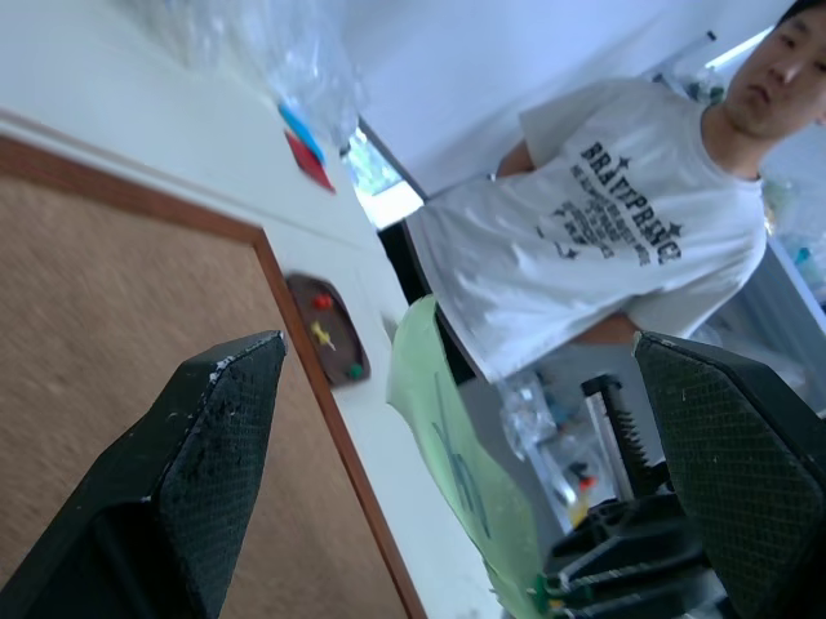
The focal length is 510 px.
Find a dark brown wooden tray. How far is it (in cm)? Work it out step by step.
Position in the image: (340, 360)
Opposite edges: (307, 276), (354, 383)
Span in pixels = sqrt((354 - 307)**2 + (383 - 276)**2) = 117 px
Physical span ~ 8.6 cm
Depth = focal length * physical span / span in pixels = 510 * 8.6 / 117 = 37.5 cm
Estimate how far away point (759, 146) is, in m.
0.819
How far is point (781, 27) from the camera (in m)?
0.772
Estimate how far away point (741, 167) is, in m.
0.831
